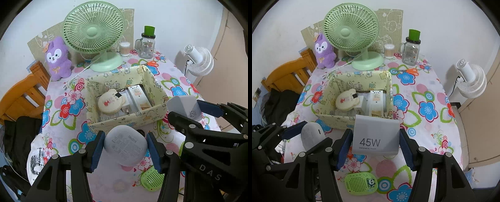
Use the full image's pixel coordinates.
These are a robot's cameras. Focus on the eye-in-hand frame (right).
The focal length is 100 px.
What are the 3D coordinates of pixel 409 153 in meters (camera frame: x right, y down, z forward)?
(0.030, 0.042, 0.073)

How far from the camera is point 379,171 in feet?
0.73

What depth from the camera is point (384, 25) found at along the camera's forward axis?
14.51 inches

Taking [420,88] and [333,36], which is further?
[420,88]

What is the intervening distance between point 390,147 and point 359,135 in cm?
3.8

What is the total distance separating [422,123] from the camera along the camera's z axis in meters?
0.28

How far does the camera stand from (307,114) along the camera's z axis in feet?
1.09

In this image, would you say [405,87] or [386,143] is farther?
[405,87]

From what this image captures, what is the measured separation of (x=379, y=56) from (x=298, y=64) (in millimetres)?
582

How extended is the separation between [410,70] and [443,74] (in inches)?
18.51

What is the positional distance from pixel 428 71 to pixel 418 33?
0.20 meters

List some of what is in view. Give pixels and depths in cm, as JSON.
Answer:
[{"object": "round cream bear-shaped case", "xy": [347, 100], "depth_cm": 28.7}, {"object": "flowery counter", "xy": [426, 87], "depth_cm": 36.1}]

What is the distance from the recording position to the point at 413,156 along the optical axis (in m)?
0.07

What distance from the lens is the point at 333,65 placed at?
47.9cm

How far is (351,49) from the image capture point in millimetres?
330

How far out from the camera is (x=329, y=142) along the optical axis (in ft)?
0.40

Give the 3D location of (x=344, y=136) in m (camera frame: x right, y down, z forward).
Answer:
(-0.034, 0.033, 0.096)
